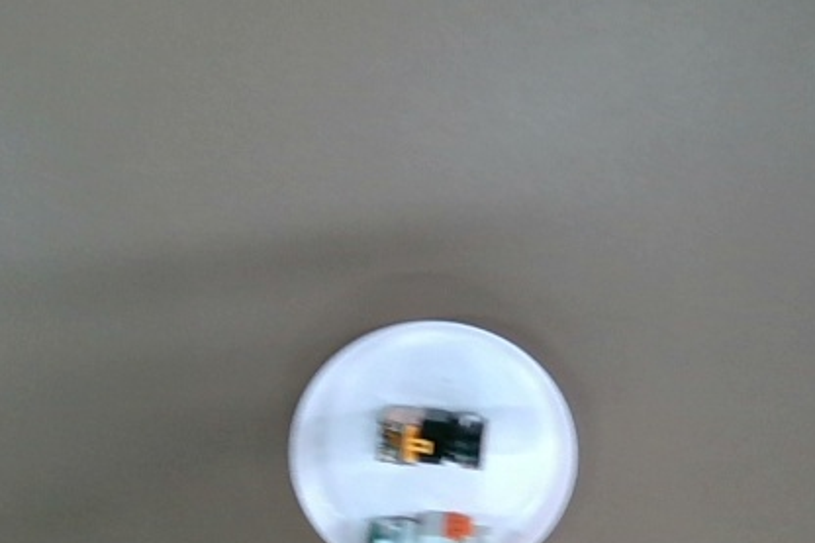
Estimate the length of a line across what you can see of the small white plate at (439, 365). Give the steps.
Physical size ≈ 18.9 cm
Opposite edges: (290, 453), (576, 453)
Apparent size = 576 − 290 = 286 px
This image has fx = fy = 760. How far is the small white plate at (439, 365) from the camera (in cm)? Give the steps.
Distance = focal length × physical size / apparent size = 760 × 18.9 / 286 = 50.2 cm
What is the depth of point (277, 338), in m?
0.49
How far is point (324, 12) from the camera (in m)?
0.44
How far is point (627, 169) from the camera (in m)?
0.48
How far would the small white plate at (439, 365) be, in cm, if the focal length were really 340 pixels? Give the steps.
Distance = focal length × physical size / apparent size = 340 × 18.9 / 286 = 22.5 cm
